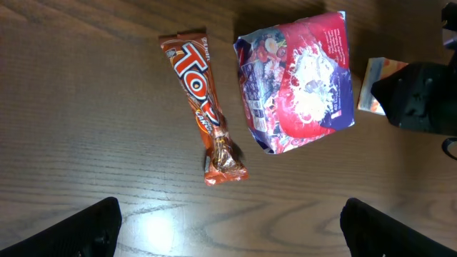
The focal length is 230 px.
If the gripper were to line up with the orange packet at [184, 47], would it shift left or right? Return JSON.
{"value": "left"}
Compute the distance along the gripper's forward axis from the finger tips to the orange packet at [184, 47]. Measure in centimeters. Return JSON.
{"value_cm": 17.5}
